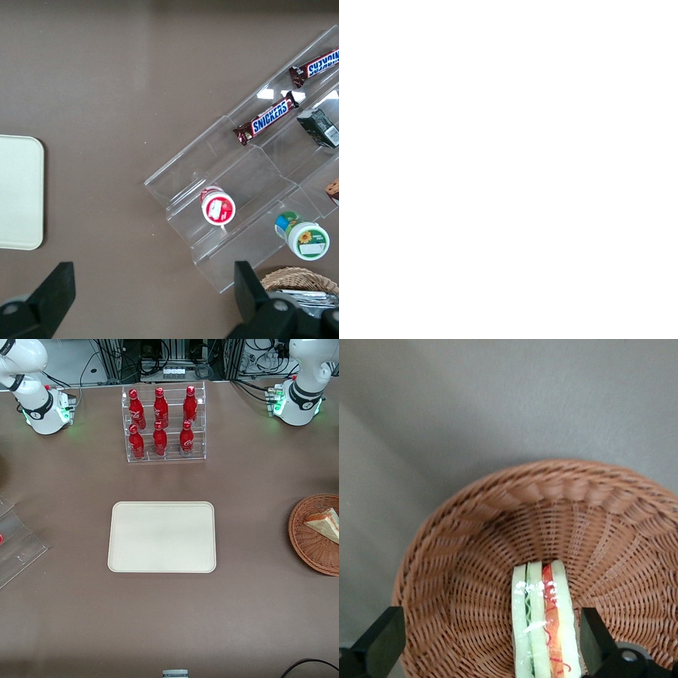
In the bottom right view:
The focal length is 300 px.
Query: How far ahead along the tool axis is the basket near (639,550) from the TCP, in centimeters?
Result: Approximately 11.6 centimeters.
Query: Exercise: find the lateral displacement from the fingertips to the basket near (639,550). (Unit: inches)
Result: It comes to 5.0 inches to the right.
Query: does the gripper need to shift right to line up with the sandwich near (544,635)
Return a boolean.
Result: true
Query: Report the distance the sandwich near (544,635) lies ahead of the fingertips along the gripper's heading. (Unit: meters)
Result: About 0.065 meters, forward only.
